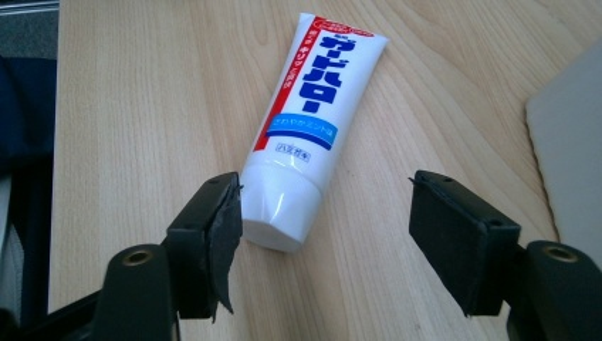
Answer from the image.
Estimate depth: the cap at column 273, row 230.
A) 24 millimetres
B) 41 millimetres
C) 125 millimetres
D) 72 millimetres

C

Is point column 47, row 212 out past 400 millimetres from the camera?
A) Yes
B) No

B

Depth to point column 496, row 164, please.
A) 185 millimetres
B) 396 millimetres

A

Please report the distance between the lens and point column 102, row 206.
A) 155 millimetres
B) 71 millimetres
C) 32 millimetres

A

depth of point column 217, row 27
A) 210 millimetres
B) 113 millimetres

A

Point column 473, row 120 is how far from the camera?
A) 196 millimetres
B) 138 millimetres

A

